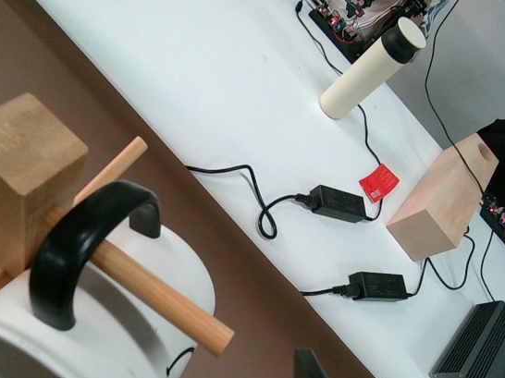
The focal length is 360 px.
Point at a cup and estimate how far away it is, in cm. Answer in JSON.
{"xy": [106, 370], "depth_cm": 12.3}
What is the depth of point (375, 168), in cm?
77.6
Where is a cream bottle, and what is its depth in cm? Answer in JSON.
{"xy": [370, 69], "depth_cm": 67.2}
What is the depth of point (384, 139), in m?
0.836
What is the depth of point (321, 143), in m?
0.723
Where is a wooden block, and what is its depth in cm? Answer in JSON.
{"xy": [443, 199], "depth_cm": 69.1}
